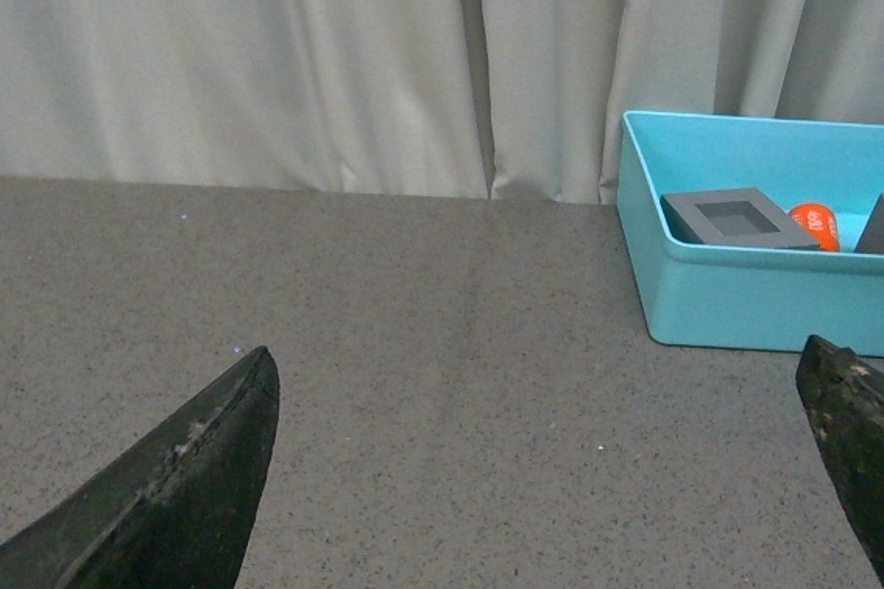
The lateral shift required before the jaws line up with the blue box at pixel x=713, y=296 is 16.8 centimeters right.
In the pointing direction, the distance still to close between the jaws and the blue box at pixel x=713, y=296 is 29.7 centimeters.
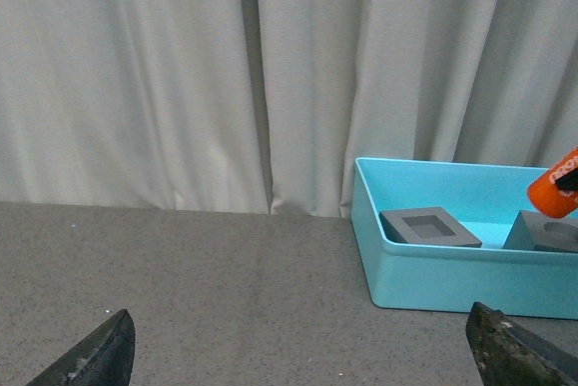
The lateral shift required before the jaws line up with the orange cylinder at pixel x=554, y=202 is 28.9 centimeters right.
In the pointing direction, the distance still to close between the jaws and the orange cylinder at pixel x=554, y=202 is 28.6 centimeters.
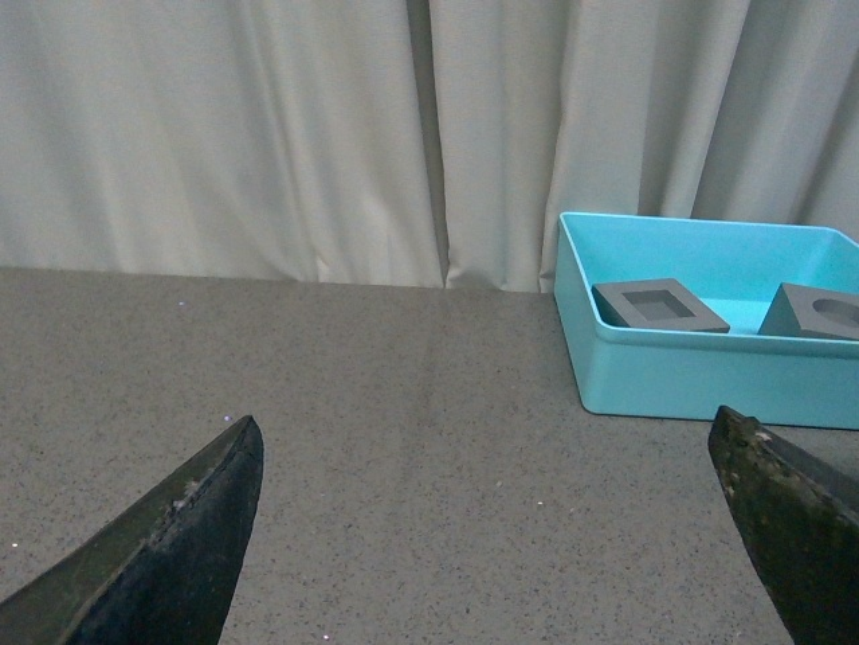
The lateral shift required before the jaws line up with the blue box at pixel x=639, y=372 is 17.0 centimeters right.
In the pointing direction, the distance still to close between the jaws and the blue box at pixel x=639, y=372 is 29.6 centimeters.
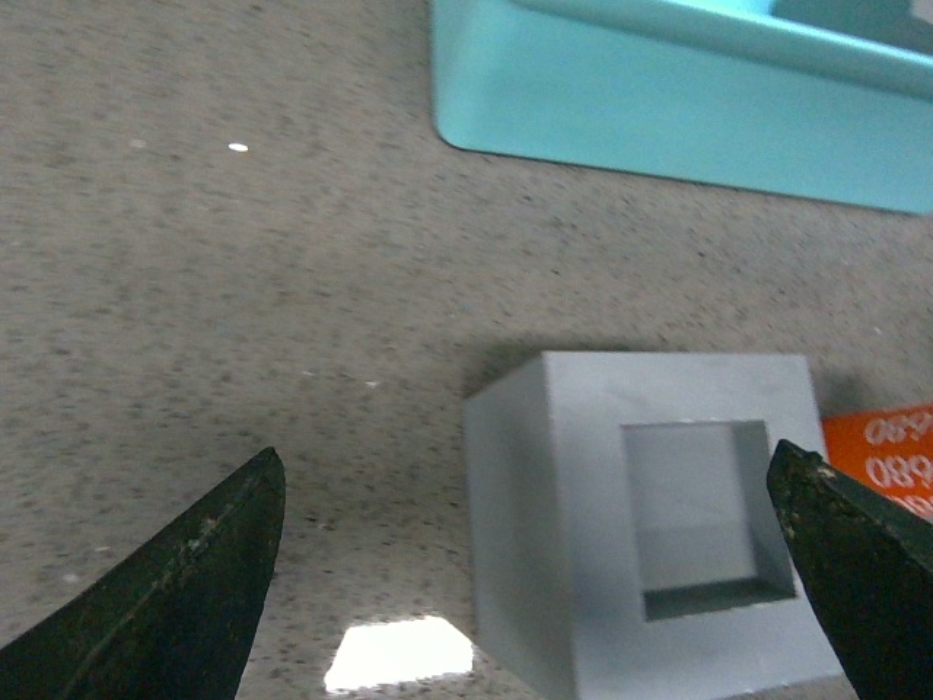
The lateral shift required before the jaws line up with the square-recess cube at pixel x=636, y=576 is 3.2 centimeters right.
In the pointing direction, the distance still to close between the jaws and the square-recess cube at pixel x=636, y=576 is 1.8 centimeters.
